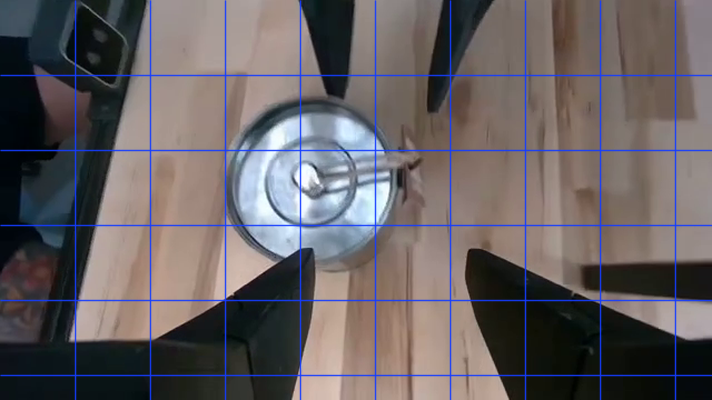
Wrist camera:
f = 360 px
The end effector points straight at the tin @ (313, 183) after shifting 0.031 m to the left and 0.009 m up.
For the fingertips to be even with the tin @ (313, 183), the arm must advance 0.049 m.
